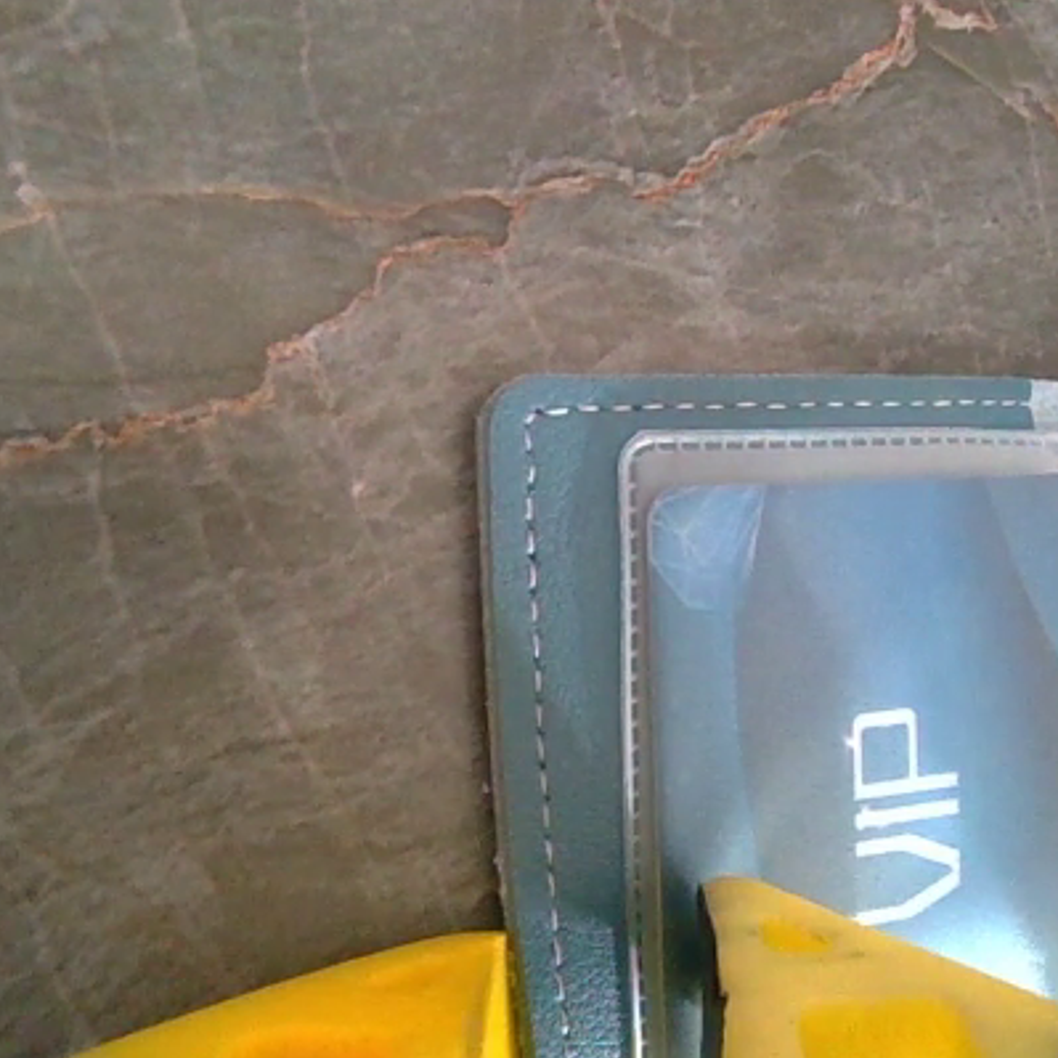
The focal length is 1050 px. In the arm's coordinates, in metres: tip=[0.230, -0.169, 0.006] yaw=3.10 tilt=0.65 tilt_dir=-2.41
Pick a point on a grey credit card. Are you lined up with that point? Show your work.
Grey credit card: pixel (902, 685)
Spot straight below the gripper: (610, 942)
Offset right in the image ≈ 0.028 m
Offset up in the image ≈ 0.022 m
Image right, in the arm's axes = (cos(yaw), sin(yaw)) = (cos(3.10), sin(3.10)) = (-0.999, 0.042)
Image up, in the arm's axes = (-sin(yaw), cos(yaw)) = (-0.042, -0.999)
Move = offset right · image right + offset up · image up = 0.028 · (-0.999, 0.042) + 0.022 · (-0.042, -0.999) = (-0.029, -0.021) m
New position = tip + move = (0.230, -0.169) + (-0.029, -0.021) = (0.201, -0.190) m
Length of the move = √((-0.029)² + (-0.021)²) = 0.036 m
Lined up (within 0.02 m)? 0.036 ≥ 0.02, so no
